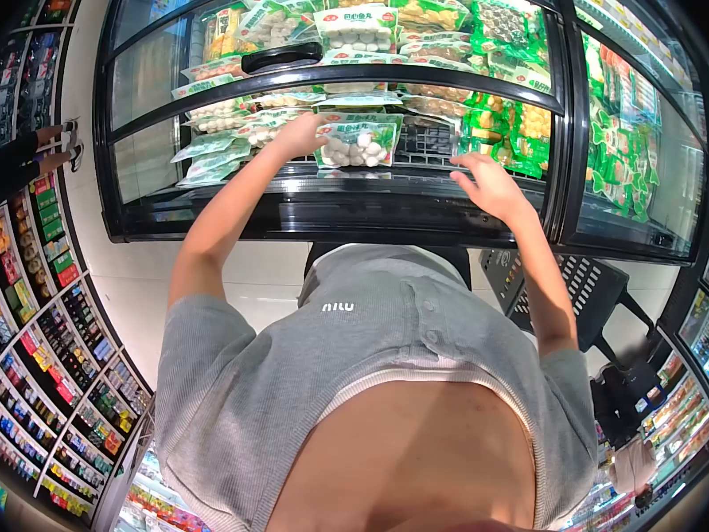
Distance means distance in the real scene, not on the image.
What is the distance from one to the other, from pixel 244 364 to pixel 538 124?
31.61 inches

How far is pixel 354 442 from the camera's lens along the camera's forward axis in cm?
13.7

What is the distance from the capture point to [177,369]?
166 mm

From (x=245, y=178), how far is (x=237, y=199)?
1.37 inches

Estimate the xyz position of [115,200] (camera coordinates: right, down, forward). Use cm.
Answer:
(-52.5, -15.2, 41.2)

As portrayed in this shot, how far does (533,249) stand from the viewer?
0.305m

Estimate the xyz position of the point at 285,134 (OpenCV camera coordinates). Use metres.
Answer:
(-0.106, -0.206, 0.378)

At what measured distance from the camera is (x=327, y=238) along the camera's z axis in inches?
20.21

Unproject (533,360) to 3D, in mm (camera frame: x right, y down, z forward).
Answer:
(157, 80, 189)

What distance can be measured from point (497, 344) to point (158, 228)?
1.745 m

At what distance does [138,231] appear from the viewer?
3.802 ft

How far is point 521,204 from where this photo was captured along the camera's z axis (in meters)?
0.308

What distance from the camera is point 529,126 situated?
527 mm

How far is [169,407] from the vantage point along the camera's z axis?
0.142m

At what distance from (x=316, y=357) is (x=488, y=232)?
34.7 centimetres

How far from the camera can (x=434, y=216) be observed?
15.58 inches
